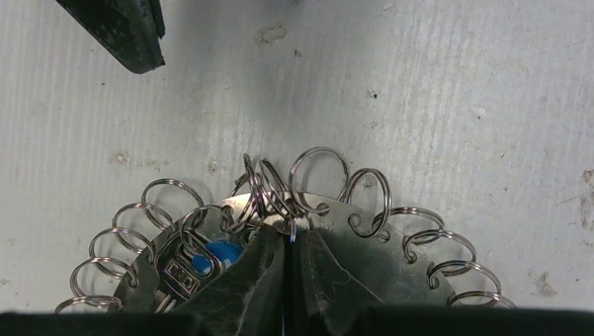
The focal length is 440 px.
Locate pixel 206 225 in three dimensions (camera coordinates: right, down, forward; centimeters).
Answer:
(-3.3, 2.1, 15.9)

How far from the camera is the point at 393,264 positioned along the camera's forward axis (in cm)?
15.2

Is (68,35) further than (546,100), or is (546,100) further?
(68,35)

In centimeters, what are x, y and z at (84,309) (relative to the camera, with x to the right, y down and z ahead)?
(-8.2, 5.5, 16.7)

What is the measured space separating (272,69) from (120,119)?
0.060 m

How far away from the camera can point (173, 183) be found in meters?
0.161

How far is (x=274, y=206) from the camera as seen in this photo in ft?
0.513

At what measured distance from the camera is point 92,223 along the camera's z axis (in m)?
0.166

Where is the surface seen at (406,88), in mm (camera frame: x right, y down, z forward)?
(37, -27, 152)

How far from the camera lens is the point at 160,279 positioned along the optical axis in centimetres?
16.0

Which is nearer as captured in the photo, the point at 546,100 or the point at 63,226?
the point at 546,100

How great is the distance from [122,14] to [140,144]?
0.301ft

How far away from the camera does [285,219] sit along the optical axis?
0.156 meters

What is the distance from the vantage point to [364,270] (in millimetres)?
154

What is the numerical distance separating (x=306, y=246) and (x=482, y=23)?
96 mm

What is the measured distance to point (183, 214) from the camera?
16.2 centimetres

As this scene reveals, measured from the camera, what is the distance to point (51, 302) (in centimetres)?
16.8

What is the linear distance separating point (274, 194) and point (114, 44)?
0.083 metres

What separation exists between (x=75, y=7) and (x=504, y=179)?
0.439 feet

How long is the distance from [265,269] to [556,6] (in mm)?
129
